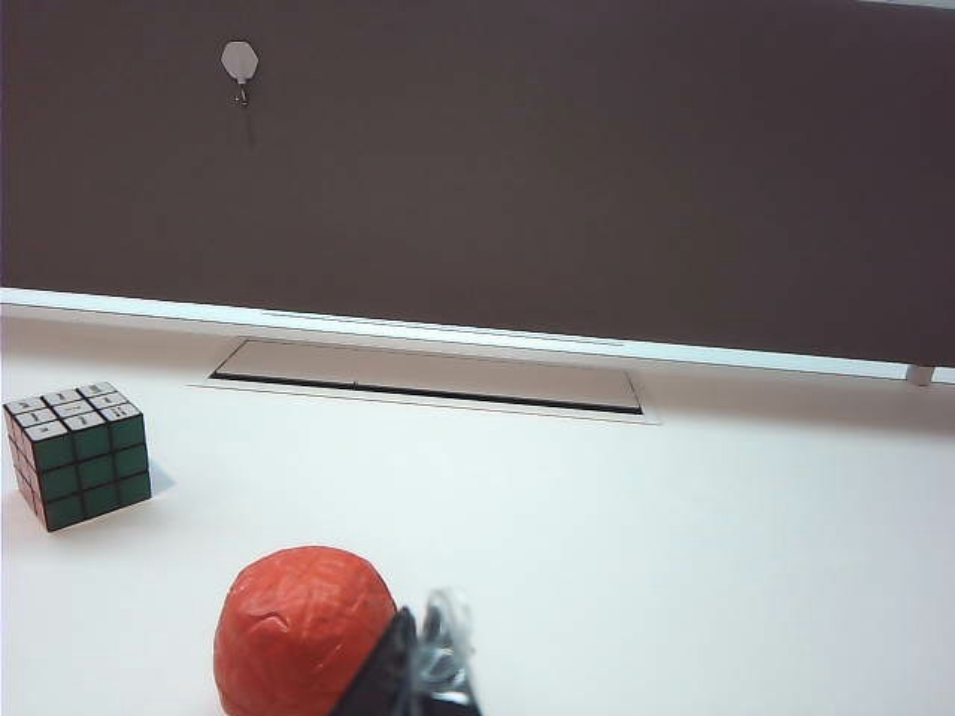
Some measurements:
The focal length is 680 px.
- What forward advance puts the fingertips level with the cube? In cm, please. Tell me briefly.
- It's 22.7 centimeters.
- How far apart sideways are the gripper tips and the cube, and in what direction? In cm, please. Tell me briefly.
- 21.9 centimeters left, roughly.
